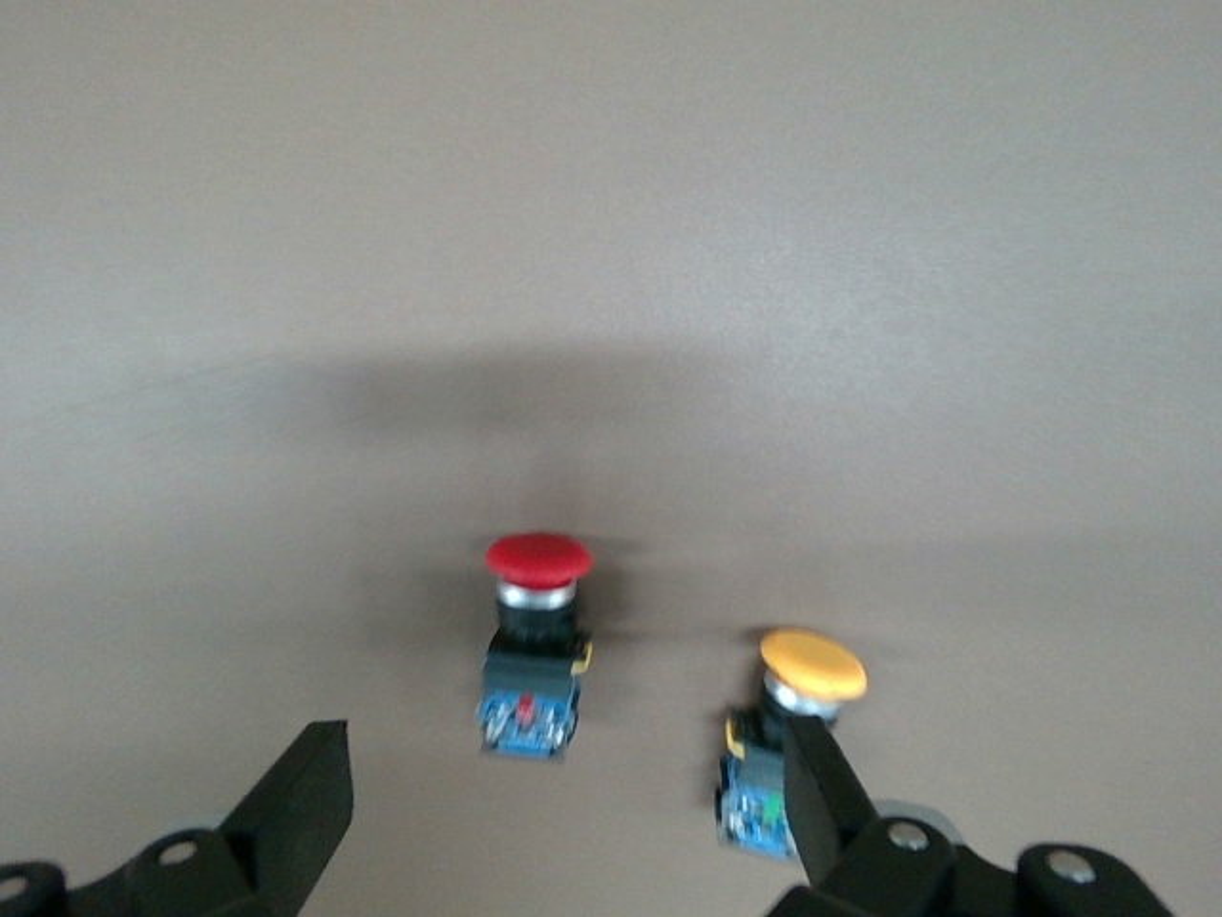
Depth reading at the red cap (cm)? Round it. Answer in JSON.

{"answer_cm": 26}

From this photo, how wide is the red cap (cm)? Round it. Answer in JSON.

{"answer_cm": 4}

